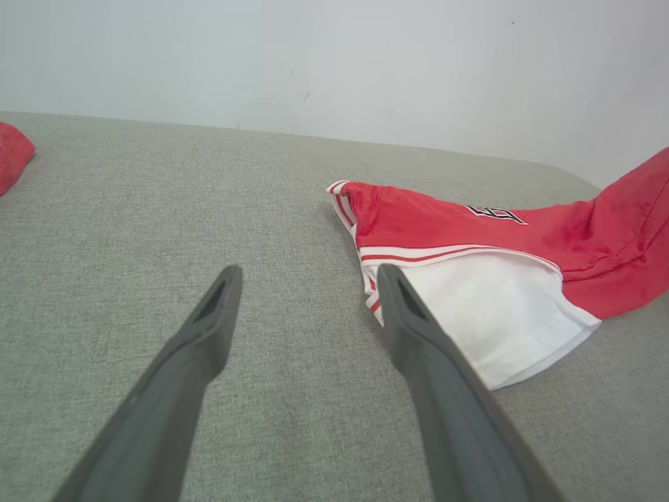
distance from camera to the surface at (338, 21)	56.9 centimeters
the surface at (563, 98) camera depth	78.0 centimeters
the surface at (473, 388) observed depth	6.8 centimeters
the surface at (416, 57) observed depth	64.1 centimeters
the surface at (23, 65) camera range	46.7 centimeters
